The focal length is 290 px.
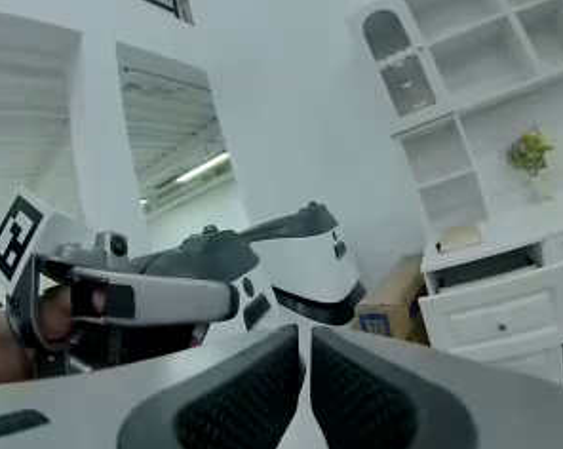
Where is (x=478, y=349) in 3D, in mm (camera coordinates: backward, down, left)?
(-649, 348, -512)

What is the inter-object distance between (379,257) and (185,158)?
3497 mm

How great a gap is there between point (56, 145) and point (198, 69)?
1.84m

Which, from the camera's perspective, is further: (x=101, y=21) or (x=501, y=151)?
(x=101, y=21)

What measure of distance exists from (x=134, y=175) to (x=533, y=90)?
2.10m

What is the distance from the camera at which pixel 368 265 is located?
168.6 cm

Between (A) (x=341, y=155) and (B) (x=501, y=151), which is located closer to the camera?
(B) (x=501, y=151)

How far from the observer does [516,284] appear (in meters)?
0.59

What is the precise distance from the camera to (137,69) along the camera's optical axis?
1799 millimetres

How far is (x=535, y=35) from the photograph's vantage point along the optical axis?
0.93 metres

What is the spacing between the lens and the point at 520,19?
87.7 cm

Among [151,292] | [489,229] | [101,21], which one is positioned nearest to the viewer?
[151,292]

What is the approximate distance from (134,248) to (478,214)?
174.4 cm

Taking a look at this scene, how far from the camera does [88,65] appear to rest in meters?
1.28

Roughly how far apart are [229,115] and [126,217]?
1110mm

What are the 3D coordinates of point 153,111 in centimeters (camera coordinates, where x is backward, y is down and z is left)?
(-282.3, -118.8, 141.1)

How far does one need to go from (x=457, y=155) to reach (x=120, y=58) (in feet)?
7.15

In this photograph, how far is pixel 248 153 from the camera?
2.00 m

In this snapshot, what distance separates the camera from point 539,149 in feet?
3.14

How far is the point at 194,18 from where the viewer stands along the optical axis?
82.39 inches

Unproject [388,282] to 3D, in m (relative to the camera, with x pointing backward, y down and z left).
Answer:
(-1.184, 0.257, -0.456)

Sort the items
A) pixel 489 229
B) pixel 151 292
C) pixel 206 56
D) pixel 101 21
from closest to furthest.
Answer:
pixel 151 292, pixel 489 229, pixel 101 21, pixel 206 56

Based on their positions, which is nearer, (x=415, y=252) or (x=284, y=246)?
(x=284, y=246)
